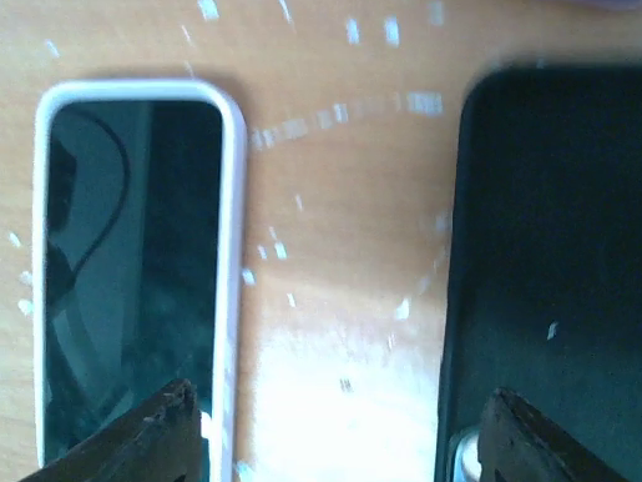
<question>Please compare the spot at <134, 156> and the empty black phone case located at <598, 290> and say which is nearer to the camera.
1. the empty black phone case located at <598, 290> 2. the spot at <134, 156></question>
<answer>1. the empty black phone case located at <598, 290></answer>
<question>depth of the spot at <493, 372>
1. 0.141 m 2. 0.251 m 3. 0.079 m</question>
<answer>1. 0.141 m</answer>
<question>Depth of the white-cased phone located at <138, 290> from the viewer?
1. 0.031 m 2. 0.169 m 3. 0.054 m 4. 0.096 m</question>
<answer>2. 0.169 m</answer>
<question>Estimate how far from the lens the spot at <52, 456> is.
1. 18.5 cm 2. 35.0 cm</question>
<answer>1. 18.5 cm</answer>
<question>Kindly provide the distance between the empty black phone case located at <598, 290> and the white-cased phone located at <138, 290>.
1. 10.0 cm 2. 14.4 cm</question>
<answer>2. 14.4 cm</answer>
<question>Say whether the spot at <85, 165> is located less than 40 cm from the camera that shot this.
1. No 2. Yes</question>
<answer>2. Yes</answer>
